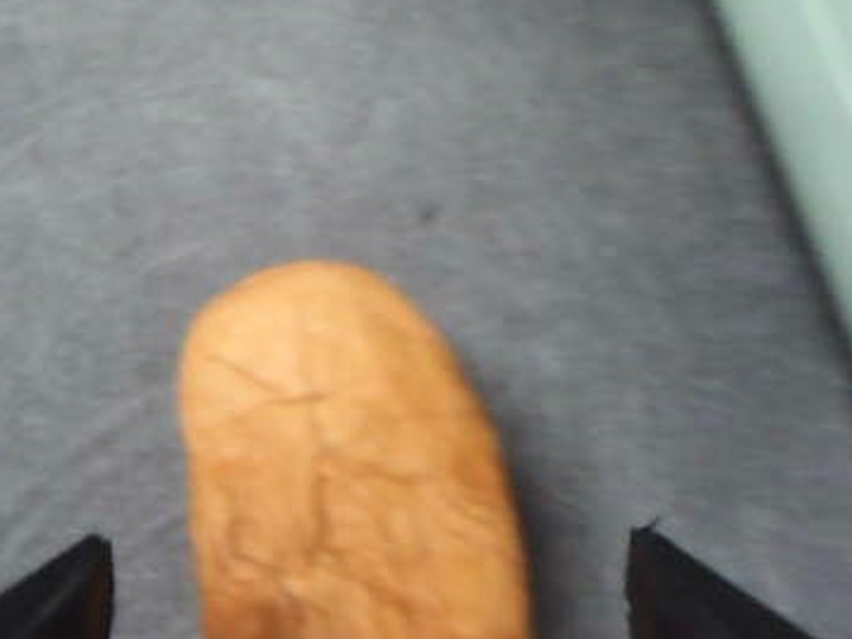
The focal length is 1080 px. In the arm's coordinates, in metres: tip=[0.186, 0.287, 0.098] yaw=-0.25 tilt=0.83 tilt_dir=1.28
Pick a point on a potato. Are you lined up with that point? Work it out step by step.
Potato: at (355, 556)
Spot straight below the gripper: (365, 609)
Gap right in the picture ≈ -0.002 m
Gap up in the picture ≈ 0.007 m
Picture right, in the arm's axes = (cos(yaw), sin(yaw)) = (cos(-0.25), sin(-0.25)) = (0.969, -0.247)
Picture up, in the arm's axes = (-sin(yaw), cos(yaw)) = (0.247, 0.969)
Move = gap right × picture right + gap up × picture up = -0.002 × (0.969, -0.247) + 0.007 × (0.247, 0.969) = (0.000, 0.007) m
New position = tip + move = (0.186, 0.287) + (0.000, 0.007) = (0.186, 0.294) m
Distance to move = √(0.000² + 0.007²) = 0.007 m
Lined up (within 0.02 m)? 0.007 < 0.02, so yes
